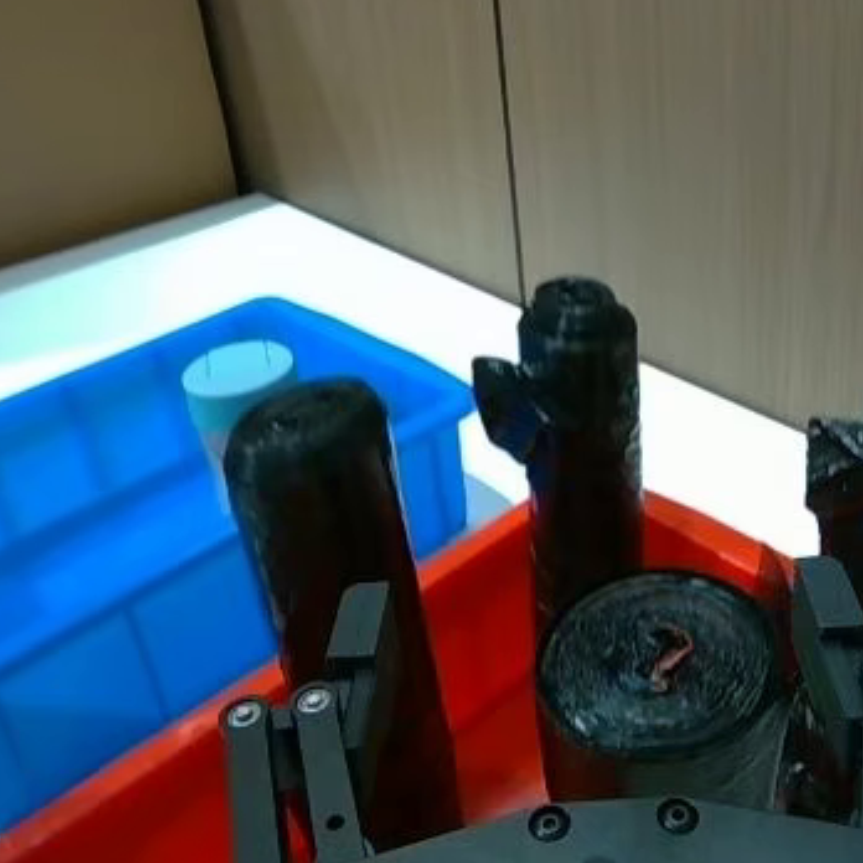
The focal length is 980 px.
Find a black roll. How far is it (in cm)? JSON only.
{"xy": [660, 688], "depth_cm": 16.5}
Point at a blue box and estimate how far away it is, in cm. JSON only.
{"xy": [21, 579], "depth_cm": 44.0}
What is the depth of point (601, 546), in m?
0.326
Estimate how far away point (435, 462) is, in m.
0.437
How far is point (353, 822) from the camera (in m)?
0.119
